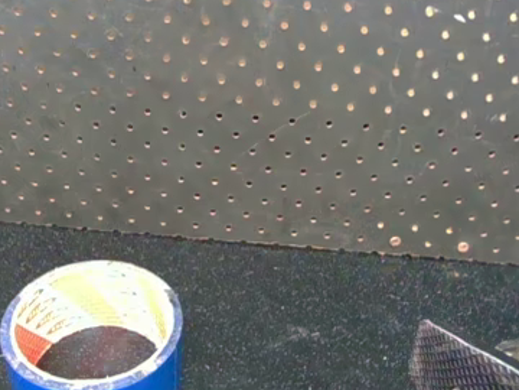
Prompt: For alignment with the tape roll at (x=90, y=353), what lateral step should the arm take?
Options: left: 6.4 centimeters | right: 6.4 centimeters
Response: left: 6.4 centimeters

Prompt: How far above or below the gripper's pointing line does the tape roll at (x=90, y=353) sit in the in-hand camera?
Options: down: 14.7 centimeters | up: 14.7 centimeters
Response: down: 14.7 centimeters

Prompt: Give me the depth of the tape roll at (x=90, y=353).
Options: 40.9 centimeters | 13.1 centimeters | 28.0 centimeters | 19.2 centimeters
Response: 28.0 centimeters

